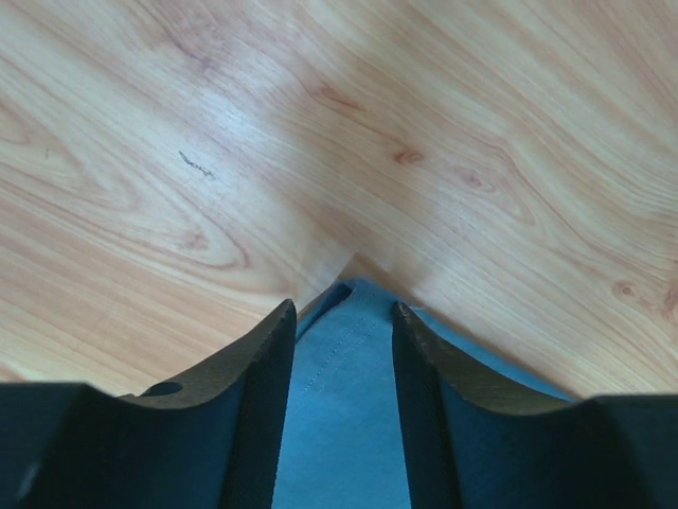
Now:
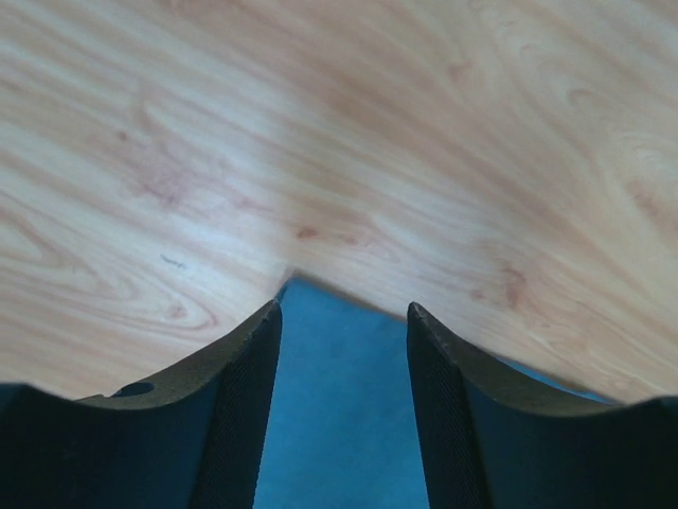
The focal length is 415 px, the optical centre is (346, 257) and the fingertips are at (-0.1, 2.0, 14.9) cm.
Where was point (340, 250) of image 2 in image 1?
[451, 191]
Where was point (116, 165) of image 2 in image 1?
out of view
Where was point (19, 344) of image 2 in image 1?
out of view
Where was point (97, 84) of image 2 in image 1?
out of view
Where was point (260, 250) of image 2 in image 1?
[331, 171]
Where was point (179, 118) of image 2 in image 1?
out of view
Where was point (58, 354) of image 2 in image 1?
[24, 270]
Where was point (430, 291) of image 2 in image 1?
[560, 272]
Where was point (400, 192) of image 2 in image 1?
[571, 115]
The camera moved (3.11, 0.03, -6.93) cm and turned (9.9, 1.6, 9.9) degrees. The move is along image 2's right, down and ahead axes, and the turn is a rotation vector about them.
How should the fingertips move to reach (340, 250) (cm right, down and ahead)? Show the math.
Match in image 1: (451, 191)
Lens distortion: small
With the camera's turn undone = (451, 191) rotated by (-9.9, -1.6, -9.9) degrees = (431, 247)
Parallax in x = 431 - 340 = 91 px
Pixels from centre = 431 - 346 = 85 px
Depth = (focal length · move right - pixels from centre · move ahead) / parallax = (415 · 3.11 - 85 · (-6.93)) / 91 = (1290.65 - (-589.05)) / 91 = 1879.7 / 91 = 20.7 cm
Right of the camera = (x - centre x) · depth / focal length = (340 - 346) · 20.7 / 415 = -0.3 cm
Down from the camera = (y - centre y) · depth / focal length = (250 - 257) · 20.7 / 415 = -0.3 cm
From the fingertips = (right, down, depth) - fingertips = (-0.3, -0.3, 20.7) - (-0.1, 2.0, 14.9) = (-0.2, -2.3, 5.8) cm
Would closing now pinch that exact spot? no
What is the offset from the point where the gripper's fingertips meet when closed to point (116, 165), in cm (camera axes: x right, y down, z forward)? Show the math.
Match in image 1: out of view, so can't triangulate
Depth ≈ 18.4 cm
Right of the camera = (x - centre x) · depth / focal length = (116 - 346) · 18.4 / 415 = -10.2 cm
Down from the camera = (y - centre y) · depth / focal length = (165 - 257) · 18.4 / 415 = -4.1 cm
From the fingertips = (right, down, depth) - fingertips = (-10.2, -4.1, 18.4) - (-0.1, 2.0, 14.9) = (-10.1, -6.1, 3.5) cm
Would closing now pinch that exact spot? no
